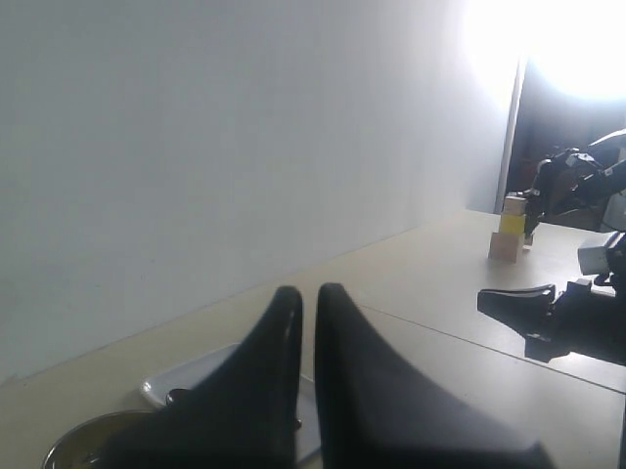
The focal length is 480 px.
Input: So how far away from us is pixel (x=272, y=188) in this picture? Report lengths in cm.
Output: 108
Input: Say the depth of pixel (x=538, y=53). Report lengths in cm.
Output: 279
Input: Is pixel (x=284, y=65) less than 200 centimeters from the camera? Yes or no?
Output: Yes.
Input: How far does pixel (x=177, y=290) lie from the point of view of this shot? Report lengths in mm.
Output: 911
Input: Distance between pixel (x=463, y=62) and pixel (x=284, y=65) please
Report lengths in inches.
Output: 45
